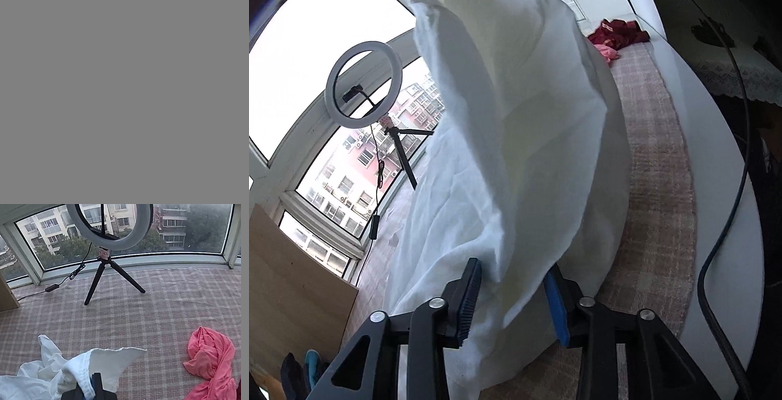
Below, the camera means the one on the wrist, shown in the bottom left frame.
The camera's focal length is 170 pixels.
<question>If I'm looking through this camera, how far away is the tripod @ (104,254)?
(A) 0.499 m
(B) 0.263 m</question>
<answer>A</answer>
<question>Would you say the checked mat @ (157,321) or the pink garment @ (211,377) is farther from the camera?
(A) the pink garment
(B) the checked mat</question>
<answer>B</answer>
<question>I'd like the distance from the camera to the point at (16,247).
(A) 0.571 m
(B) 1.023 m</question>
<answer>A</answer>
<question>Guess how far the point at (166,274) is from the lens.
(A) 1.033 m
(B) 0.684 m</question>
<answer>B</answer>
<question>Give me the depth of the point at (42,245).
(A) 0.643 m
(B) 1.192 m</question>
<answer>A</answer>
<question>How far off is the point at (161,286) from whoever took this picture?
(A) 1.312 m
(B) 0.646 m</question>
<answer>B</answer>
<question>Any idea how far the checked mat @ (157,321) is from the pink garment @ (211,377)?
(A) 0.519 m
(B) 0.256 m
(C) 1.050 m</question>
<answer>B</answer>
